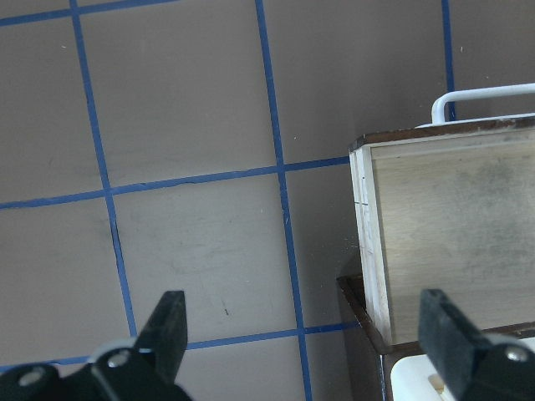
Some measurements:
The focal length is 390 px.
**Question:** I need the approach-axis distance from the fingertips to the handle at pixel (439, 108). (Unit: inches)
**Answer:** 9.8 in

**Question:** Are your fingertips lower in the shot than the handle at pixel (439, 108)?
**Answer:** yes

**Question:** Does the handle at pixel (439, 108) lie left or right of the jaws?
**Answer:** right

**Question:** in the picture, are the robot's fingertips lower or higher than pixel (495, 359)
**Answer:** higher

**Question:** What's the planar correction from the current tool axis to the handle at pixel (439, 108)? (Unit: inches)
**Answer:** 5.7 in to the right, 3.1 in up

